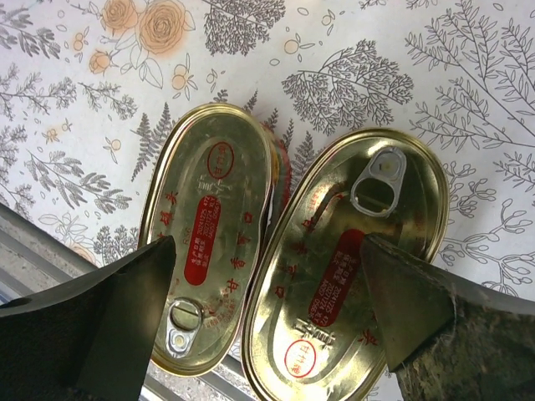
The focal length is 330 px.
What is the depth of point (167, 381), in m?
0.227
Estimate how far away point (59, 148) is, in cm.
25.7
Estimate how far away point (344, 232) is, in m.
0.155
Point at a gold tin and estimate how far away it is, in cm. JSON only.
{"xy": [216, 175], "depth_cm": 17.4}
